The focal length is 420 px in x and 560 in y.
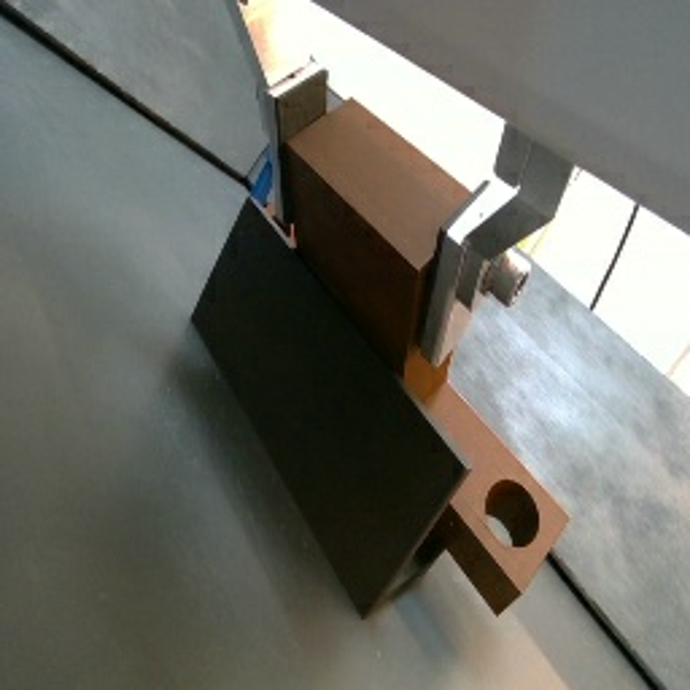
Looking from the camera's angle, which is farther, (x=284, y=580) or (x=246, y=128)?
(x=246, y=128)

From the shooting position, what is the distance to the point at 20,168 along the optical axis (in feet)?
0.572

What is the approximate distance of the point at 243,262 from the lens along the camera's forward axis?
0.173 metres

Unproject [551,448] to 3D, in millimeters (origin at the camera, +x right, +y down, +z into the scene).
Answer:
(176, 62, 345)

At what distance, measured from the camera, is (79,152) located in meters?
0.232

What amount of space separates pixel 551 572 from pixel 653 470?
0.403ft

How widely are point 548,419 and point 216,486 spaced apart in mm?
318

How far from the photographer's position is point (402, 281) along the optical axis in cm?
11.4

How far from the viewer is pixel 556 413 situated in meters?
0.361

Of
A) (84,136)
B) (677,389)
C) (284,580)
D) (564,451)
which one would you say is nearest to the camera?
(284,580)

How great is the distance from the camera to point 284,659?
10.1 centimetres

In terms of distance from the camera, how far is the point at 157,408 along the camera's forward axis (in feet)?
0.432

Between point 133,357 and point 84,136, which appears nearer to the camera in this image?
point 133,357

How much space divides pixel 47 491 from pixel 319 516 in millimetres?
79

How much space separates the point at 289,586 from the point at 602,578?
27.9 centimetres

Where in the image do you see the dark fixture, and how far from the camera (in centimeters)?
[314,435], 14.6 centimeters

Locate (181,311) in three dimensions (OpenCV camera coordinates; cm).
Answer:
(-6.8, -1.2, 18.6)

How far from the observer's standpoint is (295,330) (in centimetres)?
15.5
